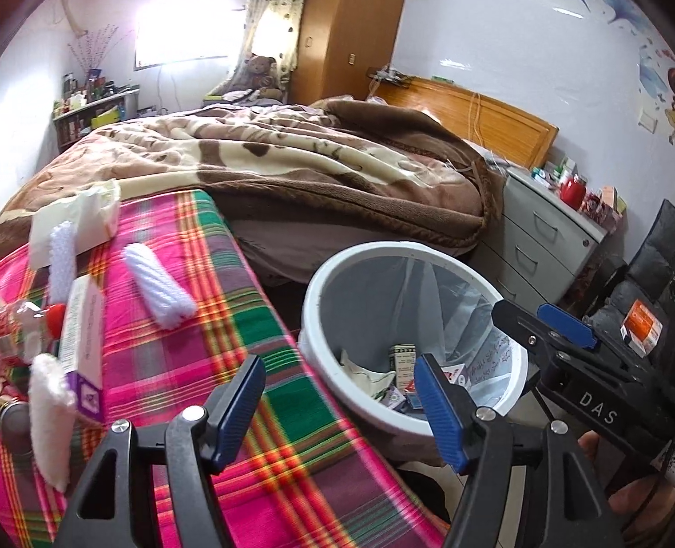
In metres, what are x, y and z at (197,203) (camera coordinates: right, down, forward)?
(-0.200, -0.104, 0.349)

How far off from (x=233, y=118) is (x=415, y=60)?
4.356 feet

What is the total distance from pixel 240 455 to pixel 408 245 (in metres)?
0.29

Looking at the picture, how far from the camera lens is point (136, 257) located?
20.4 cm

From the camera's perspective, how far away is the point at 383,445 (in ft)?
0.60

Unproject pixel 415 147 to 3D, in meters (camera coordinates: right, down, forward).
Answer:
(0.298, -0.490, 0.942)

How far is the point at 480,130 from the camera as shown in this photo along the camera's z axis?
1107mm

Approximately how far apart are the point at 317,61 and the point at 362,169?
5.211ft

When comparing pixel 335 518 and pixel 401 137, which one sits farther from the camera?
pixel 401 137

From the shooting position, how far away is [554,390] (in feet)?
0.27

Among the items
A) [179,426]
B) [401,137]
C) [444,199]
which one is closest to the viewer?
[179,426]

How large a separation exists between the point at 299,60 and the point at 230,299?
2.47 meters

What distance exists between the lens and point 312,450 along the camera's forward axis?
5.85 inches

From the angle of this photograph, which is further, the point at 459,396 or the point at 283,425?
the point at 283,425

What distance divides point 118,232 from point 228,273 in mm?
192

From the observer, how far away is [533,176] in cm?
73.0

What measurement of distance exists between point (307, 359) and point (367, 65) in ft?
7.04

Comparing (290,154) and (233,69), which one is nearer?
(290,154)

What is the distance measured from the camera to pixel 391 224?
0.58 metres

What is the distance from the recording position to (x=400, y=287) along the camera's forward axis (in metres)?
0.35

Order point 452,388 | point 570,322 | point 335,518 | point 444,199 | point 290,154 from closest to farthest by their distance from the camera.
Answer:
point 452,388 < point 335,518 < point 570,322 < point 290,154 < point 444,199

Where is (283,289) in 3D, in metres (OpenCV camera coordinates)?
(-0.117, 0.033, 0.593)

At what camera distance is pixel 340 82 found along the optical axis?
1628mm
